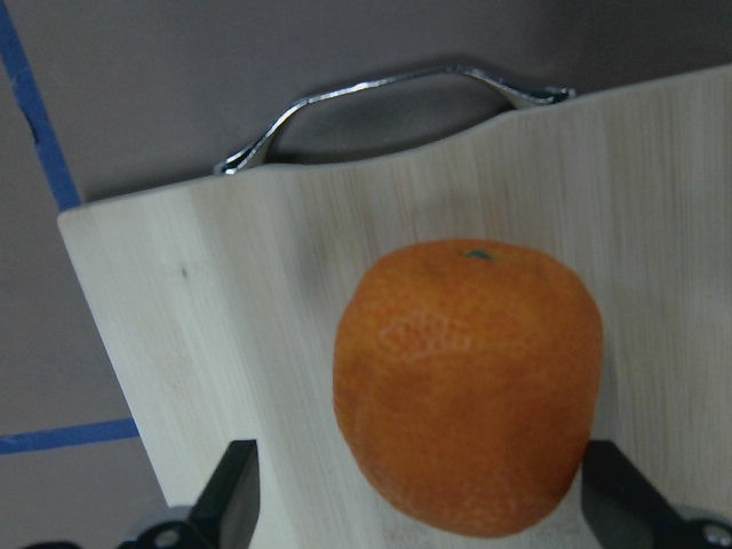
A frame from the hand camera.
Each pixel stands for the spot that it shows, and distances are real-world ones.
For the log: distance between the point at [373, 483] and the point at [87, 200]?
Estimated: 14.9 cm.

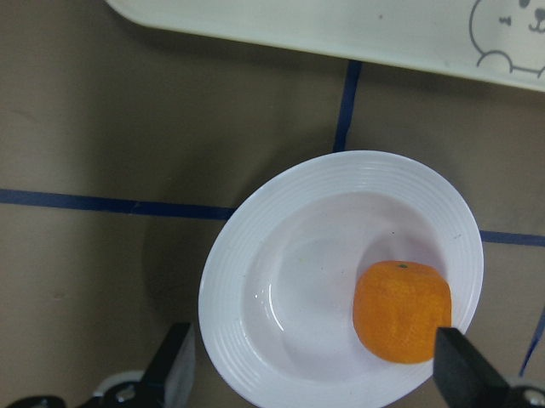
For the log: distance between the point at [146, 161] and the point at [302, 291]?
Estimated: 15.5 cm.

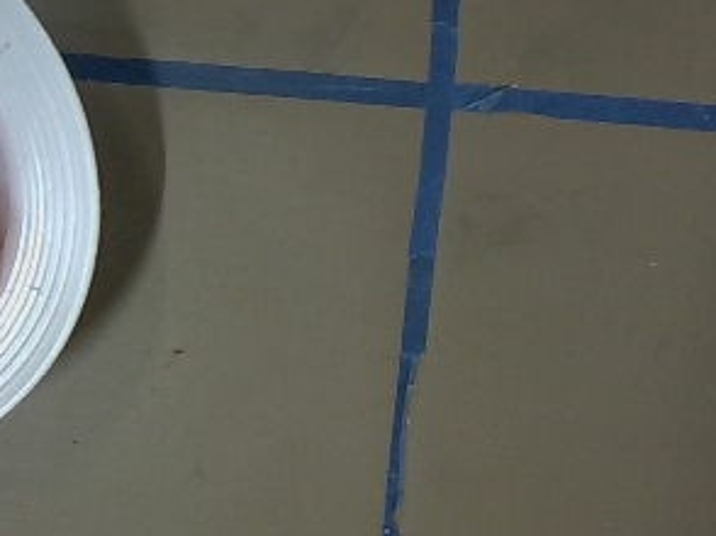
For the log: distance between the point at [381, 93] and the point at [537, 286]?
Estimated: 9.6 cm.

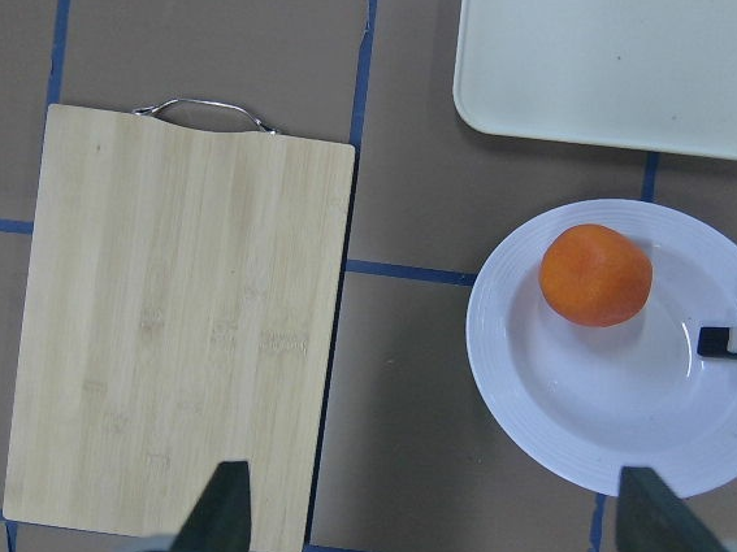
For the log: distance between the point at [677, 438] and the point at [185, 127]?
Estimated: 46.5 cm.

